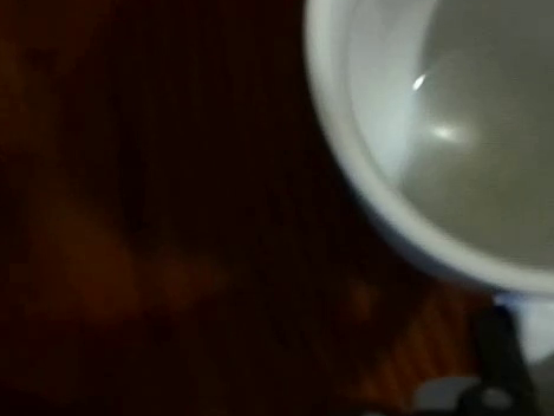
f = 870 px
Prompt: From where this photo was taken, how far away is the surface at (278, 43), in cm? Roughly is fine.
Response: 27 cm

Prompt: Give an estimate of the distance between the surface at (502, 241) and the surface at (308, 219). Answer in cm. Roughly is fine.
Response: 10 cm

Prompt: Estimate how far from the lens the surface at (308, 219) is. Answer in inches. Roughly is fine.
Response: 11 in

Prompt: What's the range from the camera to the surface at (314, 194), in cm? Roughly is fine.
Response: 27 cm

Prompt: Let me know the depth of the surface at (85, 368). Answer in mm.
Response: 286 mm

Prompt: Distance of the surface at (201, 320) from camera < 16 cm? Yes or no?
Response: No

